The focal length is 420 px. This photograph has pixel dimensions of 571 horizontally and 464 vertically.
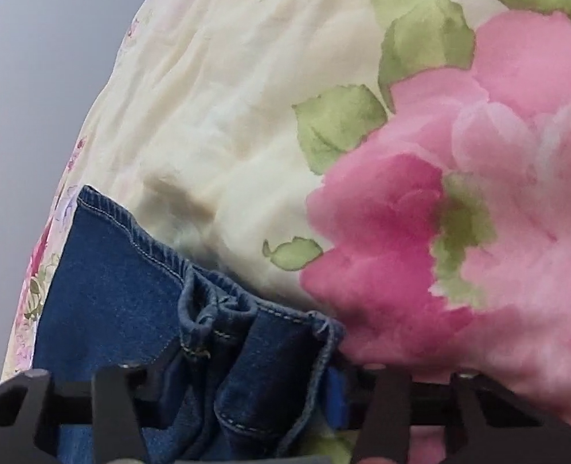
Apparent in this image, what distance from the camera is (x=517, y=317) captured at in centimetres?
9.0

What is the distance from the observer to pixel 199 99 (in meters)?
0.270

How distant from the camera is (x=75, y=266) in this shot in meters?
0.210

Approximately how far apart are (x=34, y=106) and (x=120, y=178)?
1480mm

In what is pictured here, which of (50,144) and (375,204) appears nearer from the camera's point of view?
(375,204)

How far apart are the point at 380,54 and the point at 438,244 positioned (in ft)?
0.232

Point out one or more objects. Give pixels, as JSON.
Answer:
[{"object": "jeans", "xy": [251, 344]}]

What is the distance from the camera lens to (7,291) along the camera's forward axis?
169.6cm

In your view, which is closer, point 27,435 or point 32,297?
point 27,435

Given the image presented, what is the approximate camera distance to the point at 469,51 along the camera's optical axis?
11.0 cm

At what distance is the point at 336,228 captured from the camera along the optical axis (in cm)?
14.4

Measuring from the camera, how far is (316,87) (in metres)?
0.169

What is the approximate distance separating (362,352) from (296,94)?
0.369ft

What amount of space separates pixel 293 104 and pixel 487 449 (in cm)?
15.5

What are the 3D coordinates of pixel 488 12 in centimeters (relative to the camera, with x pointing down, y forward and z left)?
(-6.4, 10.4, -6.0)

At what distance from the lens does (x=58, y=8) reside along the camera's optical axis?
4.525ft

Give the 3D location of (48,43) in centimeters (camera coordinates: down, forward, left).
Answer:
(-77.1, 141.7, 93.6)

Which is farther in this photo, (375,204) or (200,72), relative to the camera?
(200,72)
